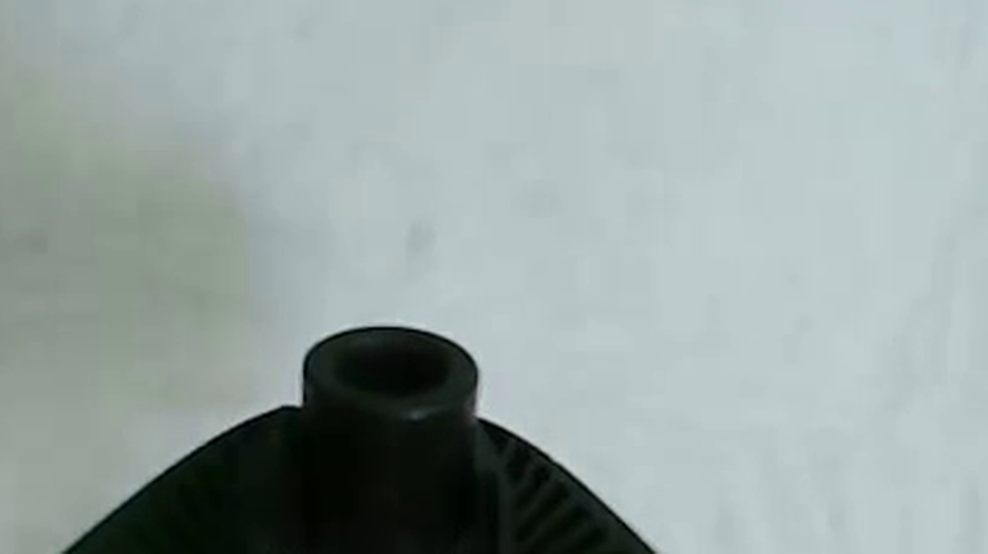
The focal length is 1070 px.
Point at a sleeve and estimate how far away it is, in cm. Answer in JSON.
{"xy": [387, 435], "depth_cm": 11.5}
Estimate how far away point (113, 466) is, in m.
0.177
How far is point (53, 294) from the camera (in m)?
0.177
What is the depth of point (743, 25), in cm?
18.5
